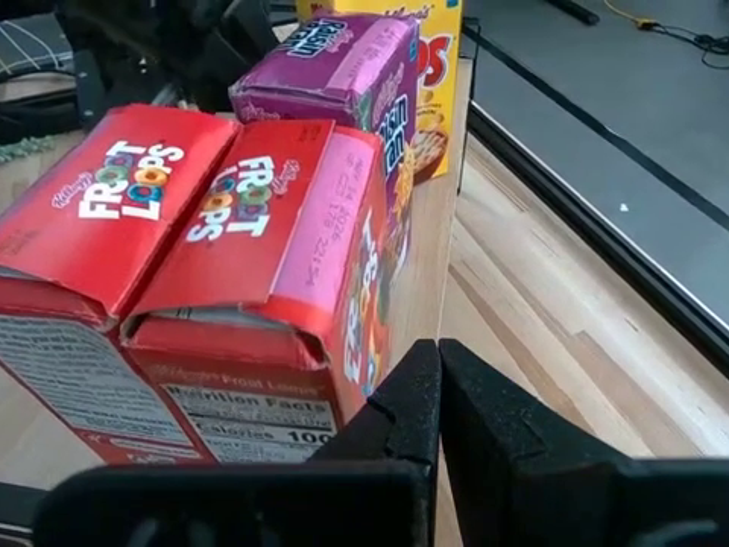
Prompt: How far apart, point to point, are the surface at 643,110 and the surface at 471,520?
Options: 184 centimeters | 266 centimeters | 127 centimeters
Response: 266 centimeters

Prompt: How far apart, point to point, are the surface at 105,359 and the surface at 59,333? Round it.
Response: 1 centimeter

Prompt: How far apart, point to point, are the surface at 240,415 and the surface at 388,420?
Options: 3 centimeters | 6 centimeters
Response: 6 centimeters

Prompt: Can you tell how far the surface at 643,110 is from the camera?
Options: 368 centimeters | 603 centimeters | 224 centimeters
Response: 224 centimeters

Prompt: Estimate depth: the surface at 388,420.
Options: 7 centimeters | 10 centimeters
Response: 7 centimeters

Prompt: I need to know which of the surface at 471,520 and the surface at 105,359 is farther from the camera.
Options: the surface at 471,520 | the surface at 105,359
Response: the surface at 105,359

